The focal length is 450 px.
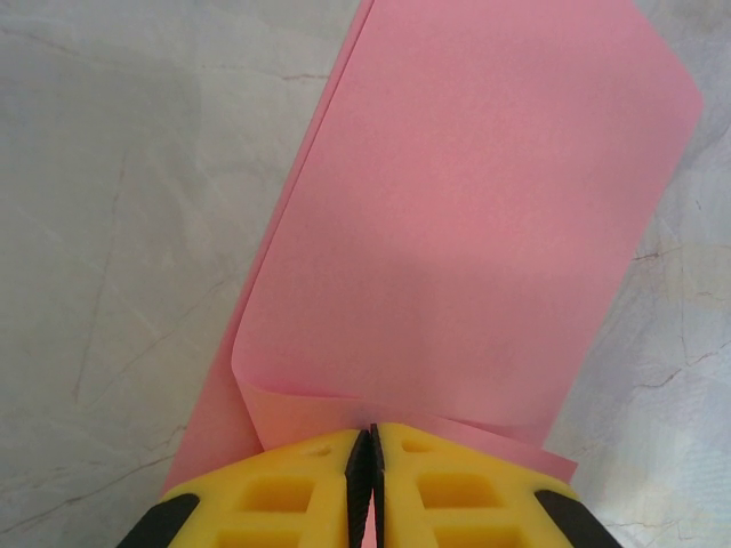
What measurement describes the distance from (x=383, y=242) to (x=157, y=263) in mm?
38

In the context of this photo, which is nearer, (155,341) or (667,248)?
(155,341)

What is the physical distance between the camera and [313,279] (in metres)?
0.077

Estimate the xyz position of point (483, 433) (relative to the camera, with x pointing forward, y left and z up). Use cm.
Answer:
(11.1, -3.1, -3.9)

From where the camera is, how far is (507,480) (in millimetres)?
65

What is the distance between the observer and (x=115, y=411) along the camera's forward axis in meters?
0.066

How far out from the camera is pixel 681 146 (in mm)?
123

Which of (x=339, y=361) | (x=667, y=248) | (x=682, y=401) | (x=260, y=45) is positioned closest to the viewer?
(x=260, y=45)

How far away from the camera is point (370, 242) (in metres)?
0.081

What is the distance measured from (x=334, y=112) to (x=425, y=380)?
0.058 m

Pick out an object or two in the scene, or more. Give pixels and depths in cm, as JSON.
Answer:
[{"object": "sheet", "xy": [480, 228], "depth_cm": 9.3}]

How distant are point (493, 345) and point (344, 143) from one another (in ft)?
0.196

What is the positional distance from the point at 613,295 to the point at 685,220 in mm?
37

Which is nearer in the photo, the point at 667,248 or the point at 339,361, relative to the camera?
the point at 339,361

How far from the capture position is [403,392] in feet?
0.308

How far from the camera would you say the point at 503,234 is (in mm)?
97

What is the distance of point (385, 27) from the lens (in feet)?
0.235

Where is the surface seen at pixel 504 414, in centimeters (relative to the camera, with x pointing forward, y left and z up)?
(11.3, -3.7, -3.5)
